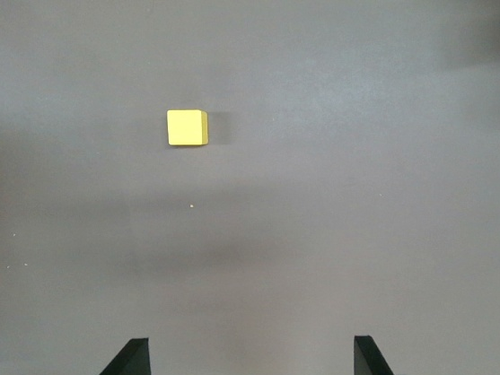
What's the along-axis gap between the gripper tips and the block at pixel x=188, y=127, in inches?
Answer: roughly 13.6 in
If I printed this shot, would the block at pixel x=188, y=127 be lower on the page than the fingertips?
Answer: no
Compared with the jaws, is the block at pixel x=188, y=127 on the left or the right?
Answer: left
